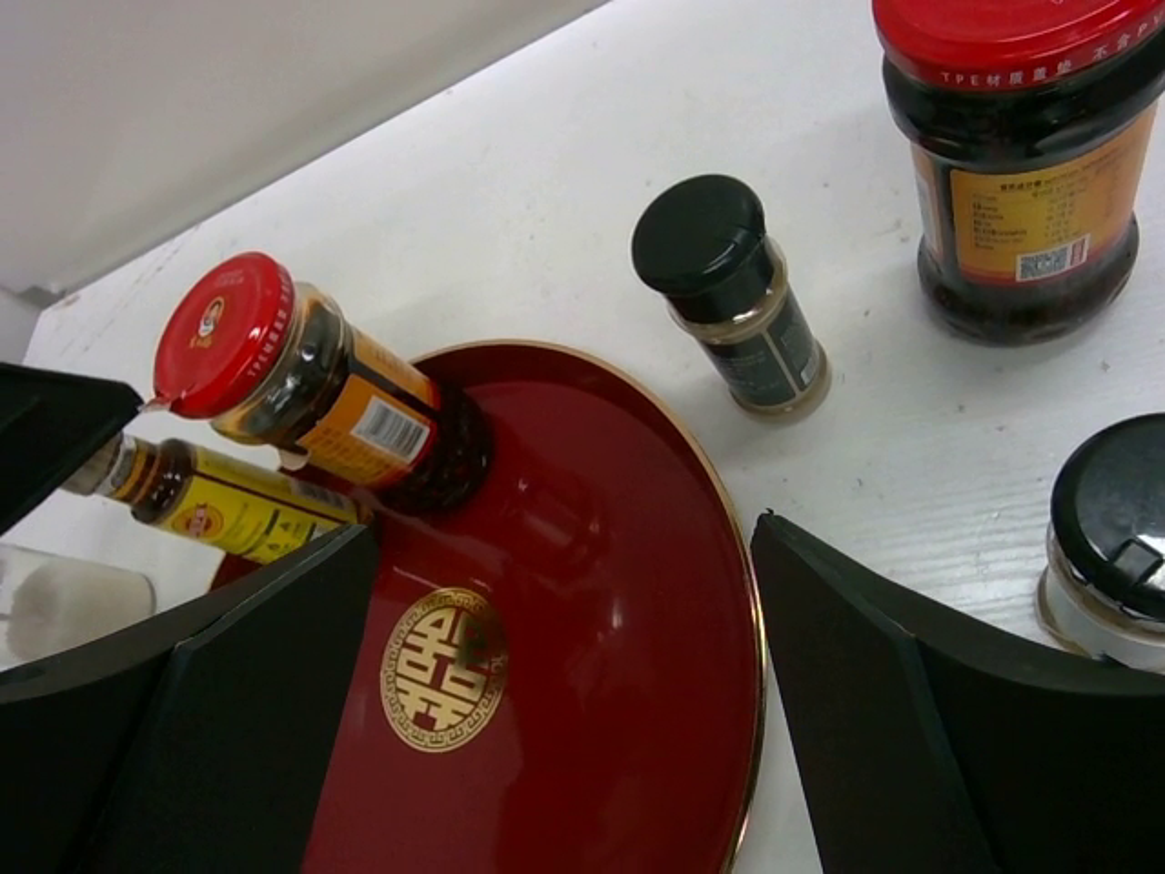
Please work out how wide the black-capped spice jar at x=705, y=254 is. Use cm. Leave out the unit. 3.6
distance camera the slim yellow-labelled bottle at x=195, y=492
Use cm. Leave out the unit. 27.9
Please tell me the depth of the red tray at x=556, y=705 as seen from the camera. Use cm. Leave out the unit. 28.4
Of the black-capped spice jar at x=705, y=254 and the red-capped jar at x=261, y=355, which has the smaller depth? black-capped spice jar
